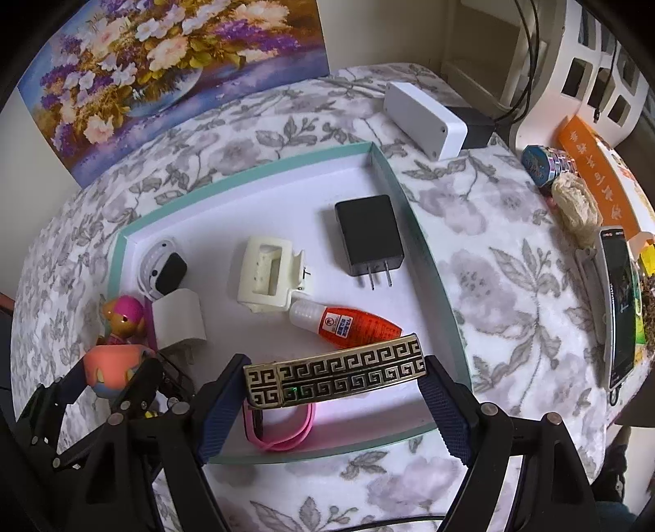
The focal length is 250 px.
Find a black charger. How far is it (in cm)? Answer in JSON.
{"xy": [369, 235], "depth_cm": 16.9}
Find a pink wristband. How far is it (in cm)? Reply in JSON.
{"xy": [283, 430], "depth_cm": 15.9}
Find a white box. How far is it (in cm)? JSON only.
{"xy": [426, 119], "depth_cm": 19.9}
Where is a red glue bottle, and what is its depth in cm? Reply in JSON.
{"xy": [348, 323], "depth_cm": 15.8}
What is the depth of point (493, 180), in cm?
21.4
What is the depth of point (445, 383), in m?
0.084
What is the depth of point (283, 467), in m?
0.150
